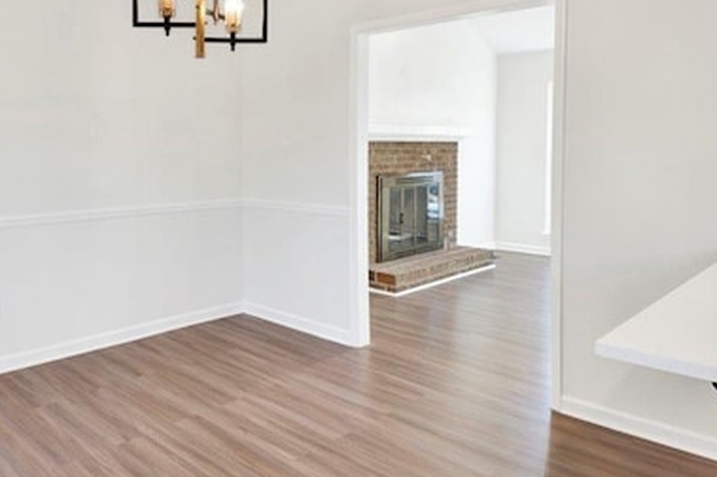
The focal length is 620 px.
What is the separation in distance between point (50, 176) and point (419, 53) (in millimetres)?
4474

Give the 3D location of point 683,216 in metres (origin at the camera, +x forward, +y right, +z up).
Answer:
(3.00, 1.45, 0.10)

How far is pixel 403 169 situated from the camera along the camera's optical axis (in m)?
6.89

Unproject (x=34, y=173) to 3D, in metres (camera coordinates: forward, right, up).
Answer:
(3.73, -2.08, 0.42)

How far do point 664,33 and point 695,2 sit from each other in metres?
0.16

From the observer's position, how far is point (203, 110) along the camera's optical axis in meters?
4.67

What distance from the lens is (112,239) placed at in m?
4.20

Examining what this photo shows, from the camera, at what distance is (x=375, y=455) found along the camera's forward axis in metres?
2.87

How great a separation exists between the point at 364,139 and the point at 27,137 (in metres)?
2.20

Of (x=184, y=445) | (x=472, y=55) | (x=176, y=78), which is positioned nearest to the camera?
(x=184, y=445)

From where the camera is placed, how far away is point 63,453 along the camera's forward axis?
2.73 m

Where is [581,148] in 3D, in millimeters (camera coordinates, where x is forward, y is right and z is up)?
(3247, 1098, 456)

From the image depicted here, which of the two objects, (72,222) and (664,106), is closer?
(664,106)

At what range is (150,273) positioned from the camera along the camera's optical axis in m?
4.45

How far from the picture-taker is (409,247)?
7.01m

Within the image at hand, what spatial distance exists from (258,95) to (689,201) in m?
3.07

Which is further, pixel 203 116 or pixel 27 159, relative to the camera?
pixel 203 116

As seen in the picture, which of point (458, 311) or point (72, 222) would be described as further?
point (458, 311)

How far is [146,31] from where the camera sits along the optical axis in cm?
423

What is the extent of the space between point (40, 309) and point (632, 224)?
3498 mm

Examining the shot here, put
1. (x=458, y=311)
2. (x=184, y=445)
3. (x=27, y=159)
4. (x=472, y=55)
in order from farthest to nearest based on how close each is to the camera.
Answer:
1. (x=472, y=55)
2. (x=458, y=311)
3. (x=27, y=159)
4. (x=184, y=445)

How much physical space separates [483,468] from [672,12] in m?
2.19

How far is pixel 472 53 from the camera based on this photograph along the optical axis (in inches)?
313
